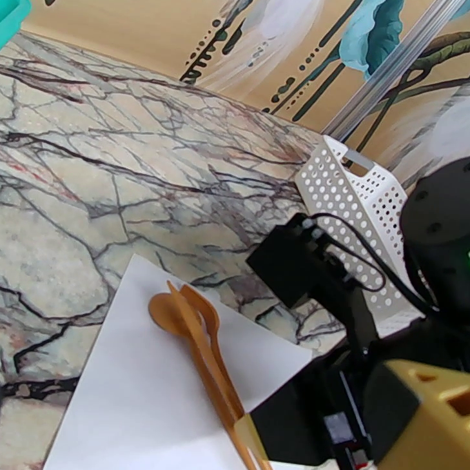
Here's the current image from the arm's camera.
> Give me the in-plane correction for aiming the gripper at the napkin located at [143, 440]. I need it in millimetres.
18 mm left / 176 mm down.
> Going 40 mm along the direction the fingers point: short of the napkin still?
Yes.
